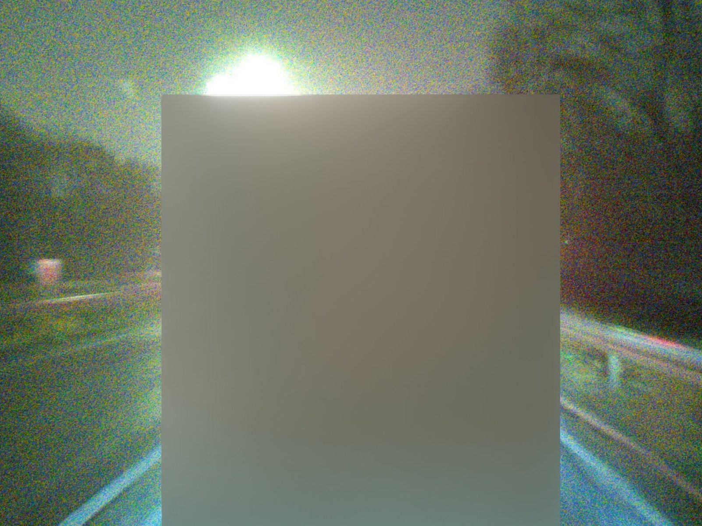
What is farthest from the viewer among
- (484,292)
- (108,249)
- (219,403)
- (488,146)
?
(108,249)

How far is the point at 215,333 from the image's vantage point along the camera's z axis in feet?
49.8

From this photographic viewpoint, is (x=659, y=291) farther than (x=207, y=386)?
Yes

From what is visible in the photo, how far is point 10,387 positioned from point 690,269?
11.0m

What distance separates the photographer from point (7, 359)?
439 inches

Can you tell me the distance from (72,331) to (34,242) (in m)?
36.8

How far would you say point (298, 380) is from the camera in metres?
9.24

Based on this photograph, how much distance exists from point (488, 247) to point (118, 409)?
1546 cm

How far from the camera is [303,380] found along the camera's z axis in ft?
30.4

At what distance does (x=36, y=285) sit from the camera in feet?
124

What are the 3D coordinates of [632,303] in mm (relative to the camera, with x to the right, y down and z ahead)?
(6663, 903, 16642)

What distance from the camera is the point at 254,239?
3766 cm

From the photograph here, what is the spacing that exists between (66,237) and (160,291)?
31.2 metres

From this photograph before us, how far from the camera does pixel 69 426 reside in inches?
263

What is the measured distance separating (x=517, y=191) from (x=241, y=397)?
15.0 metres

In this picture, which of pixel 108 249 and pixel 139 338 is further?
pixel 108 249

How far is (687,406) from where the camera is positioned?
25.0ft

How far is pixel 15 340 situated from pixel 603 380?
10108mm

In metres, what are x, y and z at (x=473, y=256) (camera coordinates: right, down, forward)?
(4.14, -0.22, 23.79)

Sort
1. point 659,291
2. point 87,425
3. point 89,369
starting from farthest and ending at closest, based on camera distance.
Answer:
1. point 659,291
2. point 89,369
3. point 87,425

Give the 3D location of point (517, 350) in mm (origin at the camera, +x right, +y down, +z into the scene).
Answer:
(2807, 1396, 11879)

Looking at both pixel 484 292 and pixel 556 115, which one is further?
pixel 556 115

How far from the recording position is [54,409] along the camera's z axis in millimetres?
7444
